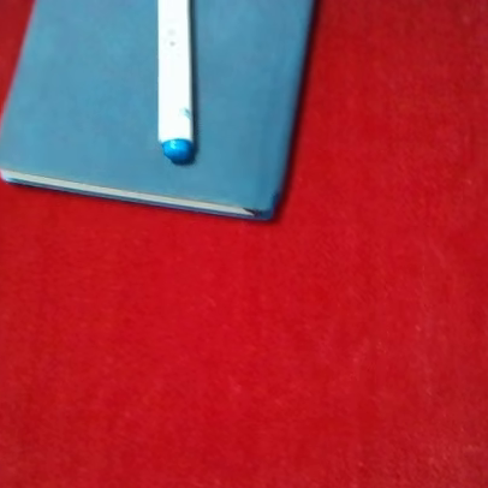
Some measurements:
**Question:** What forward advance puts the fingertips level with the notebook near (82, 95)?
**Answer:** 30 centimetres

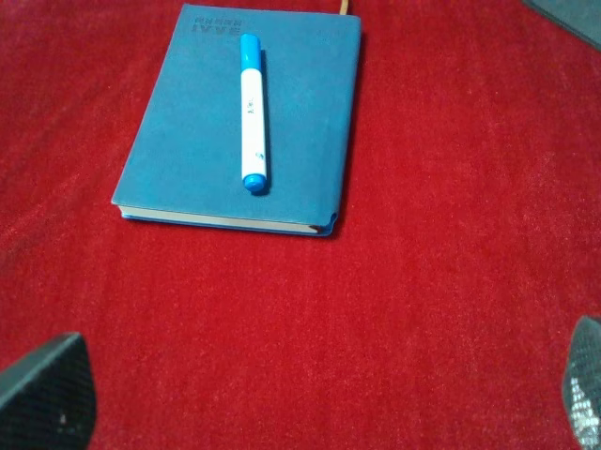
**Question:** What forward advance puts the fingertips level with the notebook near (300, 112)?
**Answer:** 32 centimetres

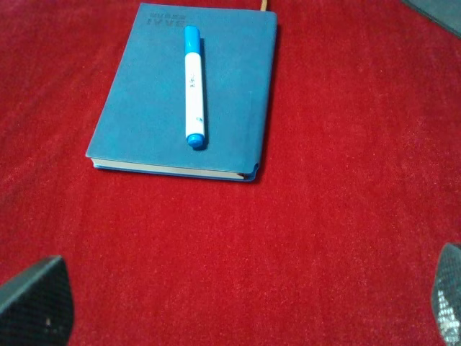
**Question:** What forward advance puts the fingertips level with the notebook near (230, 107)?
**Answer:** 30 centimetres

